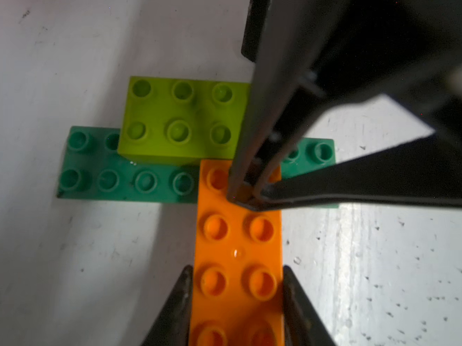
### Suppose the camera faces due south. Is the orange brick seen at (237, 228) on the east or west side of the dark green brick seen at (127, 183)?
West

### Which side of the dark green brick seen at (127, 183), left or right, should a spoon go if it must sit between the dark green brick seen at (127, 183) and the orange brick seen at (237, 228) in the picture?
Right

